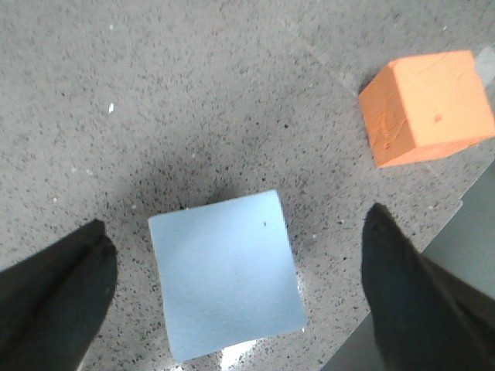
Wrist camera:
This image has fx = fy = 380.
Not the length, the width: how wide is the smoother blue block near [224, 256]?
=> Approximately 0.055 meters
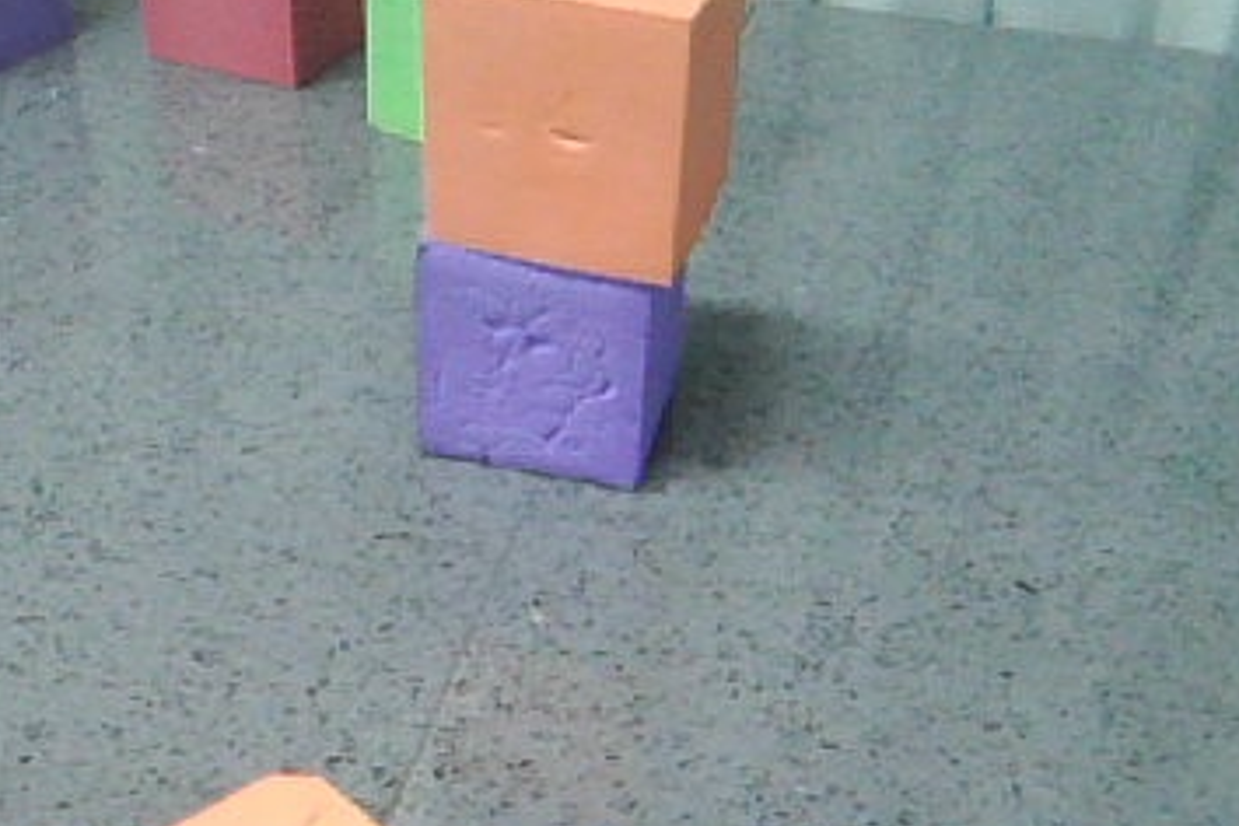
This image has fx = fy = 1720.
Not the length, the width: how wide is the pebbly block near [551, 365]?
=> Approximately 0.063 meters
